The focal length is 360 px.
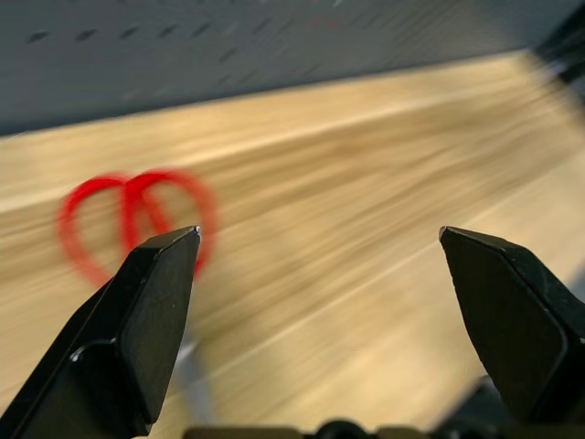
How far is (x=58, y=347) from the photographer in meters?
0.060

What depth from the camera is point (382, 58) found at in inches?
15.94

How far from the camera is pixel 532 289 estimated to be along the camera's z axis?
0.227 ft

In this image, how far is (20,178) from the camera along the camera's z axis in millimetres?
223

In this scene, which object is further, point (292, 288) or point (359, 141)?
point (359, 141)

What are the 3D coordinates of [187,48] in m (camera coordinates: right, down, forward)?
(-0.075, -0.125, 0.260)

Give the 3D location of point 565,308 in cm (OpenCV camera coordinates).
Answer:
(4.9, 1.6, 6.4)

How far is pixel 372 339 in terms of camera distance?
0.232 metres

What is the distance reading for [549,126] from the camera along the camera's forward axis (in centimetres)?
47.7

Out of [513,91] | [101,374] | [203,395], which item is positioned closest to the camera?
[101,374]

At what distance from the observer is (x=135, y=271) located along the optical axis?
7.3 centimetres

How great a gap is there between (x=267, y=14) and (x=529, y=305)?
0.277m

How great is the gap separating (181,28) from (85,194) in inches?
5.07

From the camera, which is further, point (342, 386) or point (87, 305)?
point (342, 386)

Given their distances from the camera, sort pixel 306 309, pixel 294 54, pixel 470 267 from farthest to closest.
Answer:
pixel 294 54, pixel 306 309, pixel 470 267

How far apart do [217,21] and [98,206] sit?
0.501 feet

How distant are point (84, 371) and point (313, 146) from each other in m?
0.276

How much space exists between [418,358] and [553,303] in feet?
0.618

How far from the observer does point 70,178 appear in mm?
232

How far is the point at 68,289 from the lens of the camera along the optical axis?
0.644 ft

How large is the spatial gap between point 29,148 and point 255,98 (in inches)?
7.09

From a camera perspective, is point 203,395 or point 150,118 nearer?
point 203,395

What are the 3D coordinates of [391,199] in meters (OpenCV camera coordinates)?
(0.085, -0.018, 0.307)
